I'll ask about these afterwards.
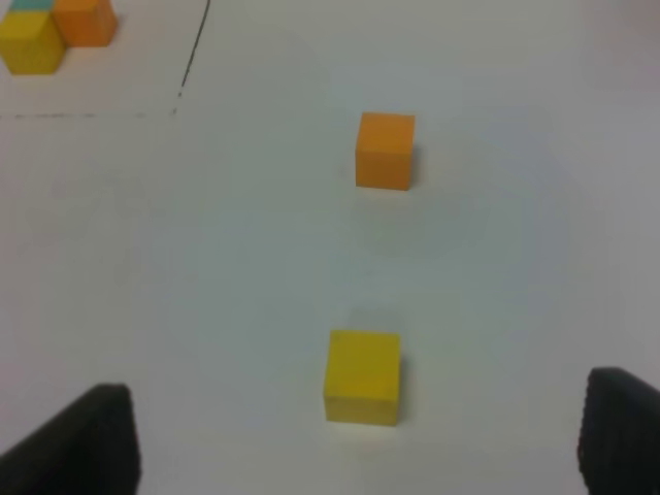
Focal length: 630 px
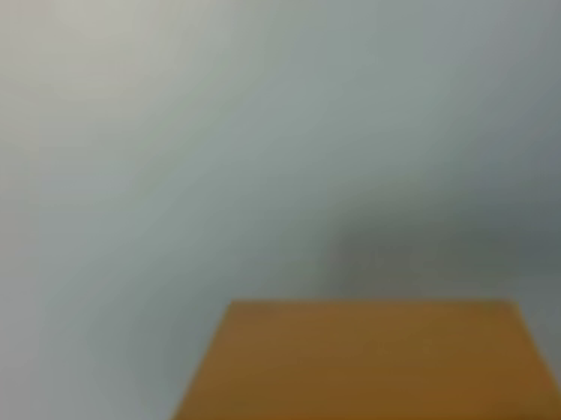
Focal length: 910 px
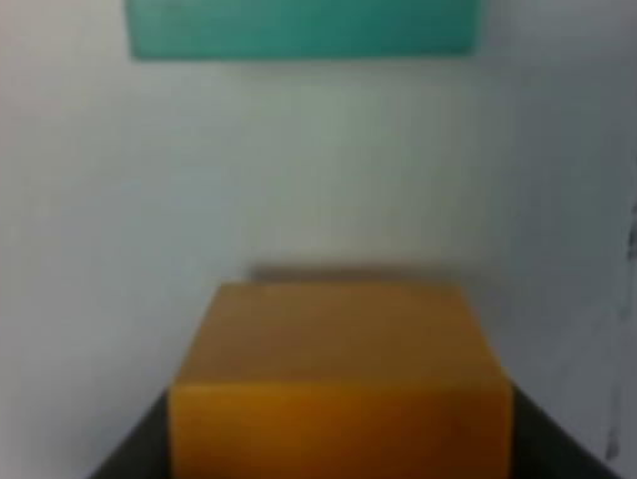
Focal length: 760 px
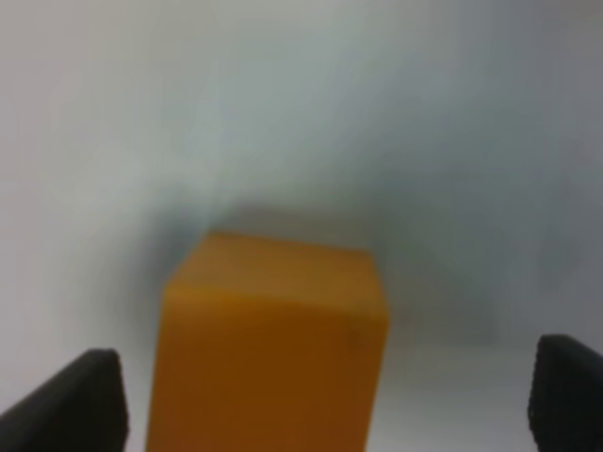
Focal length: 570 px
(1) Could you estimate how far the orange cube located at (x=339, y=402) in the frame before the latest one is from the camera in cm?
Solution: Roughly 10.2cm.
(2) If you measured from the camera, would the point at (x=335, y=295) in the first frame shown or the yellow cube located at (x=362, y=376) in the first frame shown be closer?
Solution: The yellow cube located at (x=362, y=376) in the first frame shown is nearer the lens.
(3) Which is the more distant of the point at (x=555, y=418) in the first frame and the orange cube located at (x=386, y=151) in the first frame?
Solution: The orange cube located at (x=386, y=151) in the first frame is the more distant one.
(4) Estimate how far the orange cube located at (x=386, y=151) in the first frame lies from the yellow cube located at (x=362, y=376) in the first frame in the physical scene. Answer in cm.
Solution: Close to 14.4cm.
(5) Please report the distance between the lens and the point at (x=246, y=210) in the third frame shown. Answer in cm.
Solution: The point at (x=246, y=210) in the third frame shown sits about 13.5cm away.
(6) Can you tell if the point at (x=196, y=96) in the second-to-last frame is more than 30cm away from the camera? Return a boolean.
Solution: false
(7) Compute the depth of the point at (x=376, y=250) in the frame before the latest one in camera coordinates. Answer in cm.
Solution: Close to 13.6cm.
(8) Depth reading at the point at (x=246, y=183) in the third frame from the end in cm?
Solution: Roughly 14.6cm.
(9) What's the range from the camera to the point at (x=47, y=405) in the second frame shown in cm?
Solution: Depth: 15.8cm.
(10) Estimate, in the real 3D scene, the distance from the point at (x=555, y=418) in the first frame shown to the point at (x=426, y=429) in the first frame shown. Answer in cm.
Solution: Around 6.3cm.
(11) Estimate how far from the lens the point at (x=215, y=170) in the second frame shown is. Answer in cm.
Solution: Somewhere near 14.6cm.
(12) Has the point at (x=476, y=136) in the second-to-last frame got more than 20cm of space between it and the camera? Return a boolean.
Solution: false
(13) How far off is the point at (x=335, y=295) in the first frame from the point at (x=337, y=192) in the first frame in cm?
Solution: roughly 7.7cm
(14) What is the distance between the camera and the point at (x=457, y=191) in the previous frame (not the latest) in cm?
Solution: Maybe 13.3cm.
